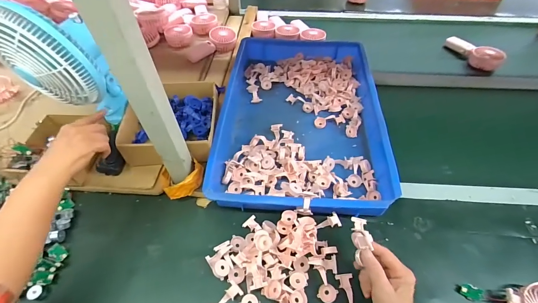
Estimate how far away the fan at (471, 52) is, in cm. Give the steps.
Opposite edges: (443, 44), (504, 61)
Real span ≈ 20.6 cm
Span in pixels = √((504 - 443)² + (61 - 44)²) = 63 px
Focal length ≈ 270 px
Depth = focal length · real span / span in pixels = 270 · 20.6 / 63 = 88.3 cm
